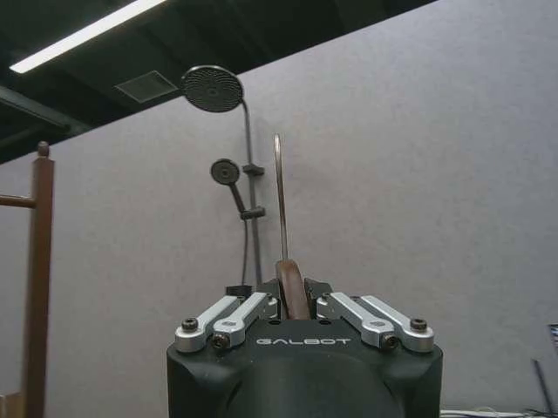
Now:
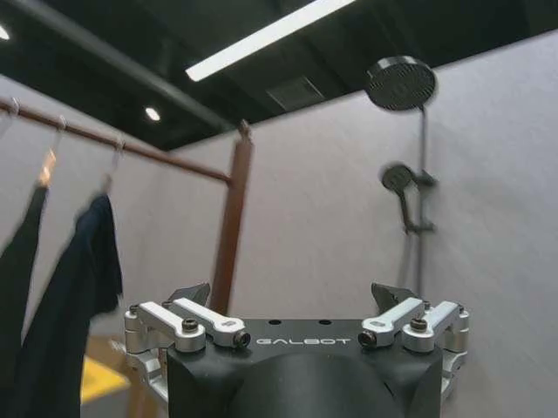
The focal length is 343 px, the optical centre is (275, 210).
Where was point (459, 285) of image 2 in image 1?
[289, 257]
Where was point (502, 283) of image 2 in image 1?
[319, 250]
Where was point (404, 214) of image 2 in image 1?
[239, 203]
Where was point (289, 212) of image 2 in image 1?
[140, 215]
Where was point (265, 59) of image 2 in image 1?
[107, 52]
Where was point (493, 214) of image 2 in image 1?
[307, 194]
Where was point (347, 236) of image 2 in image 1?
[196, 230]
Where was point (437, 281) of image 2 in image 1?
[273, 258]
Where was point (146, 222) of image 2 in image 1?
out of view
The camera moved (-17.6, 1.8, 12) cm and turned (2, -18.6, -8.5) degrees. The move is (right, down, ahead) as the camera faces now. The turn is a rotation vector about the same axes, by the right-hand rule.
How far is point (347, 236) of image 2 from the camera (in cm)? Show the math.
Match in image 1: (196, 230)
Lens distortion: small
With the camera's turn undone = (196, 230) rotated by (-2, 18.6, 8.5) degrees = (305, 238)
Disparity in x = 305 - 347 = -42 px
Pixels from centre = 305 - 275 = 30 px
Depth = (focal length * move right - pixels from centre * move ahead) / disparity = (343 * (-17.6) - 30 * 12) / (-42) = (-6036.8 - 360) / (-42) = -6396.8 / (-42) = 152.3 cm
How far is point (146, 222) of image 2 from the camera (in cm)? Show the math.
Match in image 1: out of view, so can't triangulate
Depth by eye ≈ 263.8 cm
